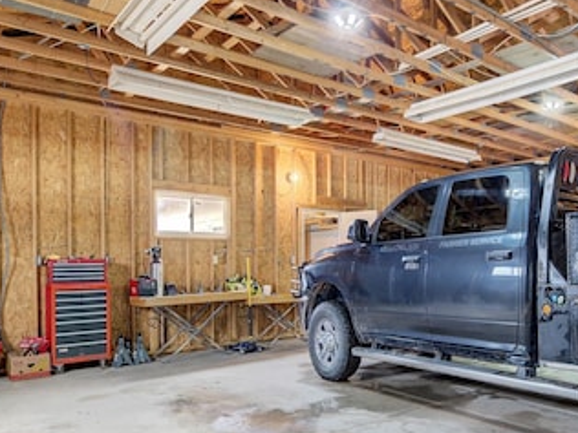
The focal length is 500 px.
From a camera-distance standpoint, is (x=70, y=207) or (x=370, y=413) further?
(x=70, y=207)

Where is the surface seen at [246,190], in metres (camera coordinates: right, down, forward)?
(-0.61, -0.37, 8.06)

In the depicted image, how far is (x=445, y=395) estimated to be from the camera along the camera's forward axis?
4.25m

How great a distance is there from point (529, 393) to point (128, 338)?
4.99 m

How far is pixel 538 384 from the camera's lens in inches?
120

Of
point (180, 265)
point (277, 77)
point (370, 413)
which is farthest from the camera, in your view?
point (180, 265)

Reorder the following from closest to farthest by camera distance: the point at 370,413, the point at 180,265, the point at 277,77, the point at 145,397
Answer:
the point at 370,413 → the point at 145,397 → the point at 277,77 → the point at 180,265

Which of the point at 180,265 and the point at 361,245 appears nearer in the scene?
the point at 361,245

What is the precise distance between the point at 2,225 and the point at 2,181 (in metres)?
0.51

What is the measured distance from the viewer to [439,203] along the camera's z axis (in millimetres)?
4083

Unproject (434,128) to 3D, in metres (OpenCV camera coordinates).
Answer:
(2.22, -1.30, 7.48)

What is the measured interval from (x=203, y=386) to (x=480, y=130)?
5287 mm

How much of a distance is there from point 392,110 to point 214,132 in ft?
8.61

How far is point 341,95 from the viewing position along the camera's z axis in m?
6.31

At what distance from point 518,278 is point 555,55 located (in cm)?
244

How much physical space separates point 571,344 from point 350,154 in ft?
22.0

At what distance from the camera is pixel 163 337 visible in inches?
279

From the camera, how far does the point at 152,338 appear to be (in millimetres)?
6955

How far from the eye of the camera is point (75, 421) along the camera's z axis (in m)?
4.06

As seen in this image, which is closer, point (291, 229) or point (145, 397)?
point (145, 397)

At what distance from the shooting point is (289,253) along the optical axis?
845 cm

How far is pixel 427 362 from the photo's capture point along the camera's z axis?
3.93 metres

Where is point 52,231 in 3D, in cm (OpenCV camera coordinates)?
(-282, 21, 657)
